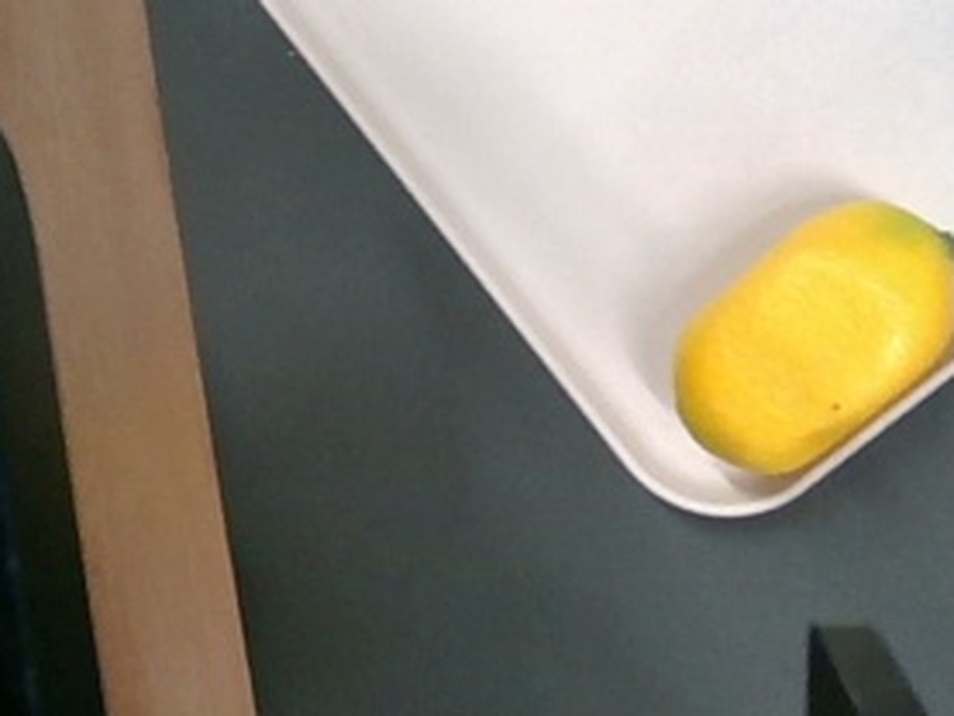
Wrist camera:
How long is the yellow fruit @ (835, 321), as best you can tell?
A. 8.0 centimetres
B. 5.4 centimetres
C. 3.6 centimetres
A
